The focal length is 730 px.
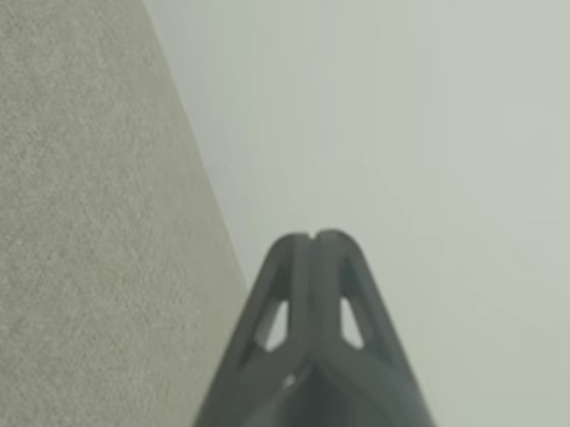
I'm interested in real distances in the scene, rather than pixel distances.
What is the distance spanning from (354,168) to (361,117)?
0.184 feet

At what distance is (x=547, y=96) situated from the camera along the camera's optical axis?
2.060 ft

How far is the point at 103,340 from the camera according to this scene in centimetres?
30.0

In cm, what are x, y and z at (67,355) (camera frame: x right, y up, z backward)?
(-8.0, -5.2, -27.3)

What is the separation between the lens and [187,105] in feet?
2.19

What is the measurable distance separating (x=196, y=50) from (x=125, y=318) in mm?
365

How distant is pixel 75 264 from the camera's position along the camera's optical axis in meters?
0.29

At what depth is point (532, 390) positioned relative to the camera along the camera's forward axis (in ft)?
2.79

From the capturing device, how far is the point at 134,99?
0.38 metres

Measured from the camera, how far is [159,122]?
405mm

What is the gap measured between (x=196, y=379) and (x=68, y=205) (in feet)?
0.44

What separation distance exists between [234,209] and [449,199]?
8.41 inches

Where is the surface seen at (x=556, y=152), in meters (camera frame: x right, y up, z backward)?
(0.252, 0.058, -0.659)

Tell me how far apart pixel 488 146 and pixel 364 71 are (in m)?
0.14

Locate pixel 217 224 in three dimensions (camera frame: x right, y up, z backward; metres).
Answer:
(-0.043, -0.006, -0.466)

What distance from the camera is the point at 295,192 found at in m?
0.71

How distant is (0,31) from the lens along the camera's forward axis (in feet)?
0.87

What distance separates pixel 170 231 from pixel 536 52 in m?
0.38
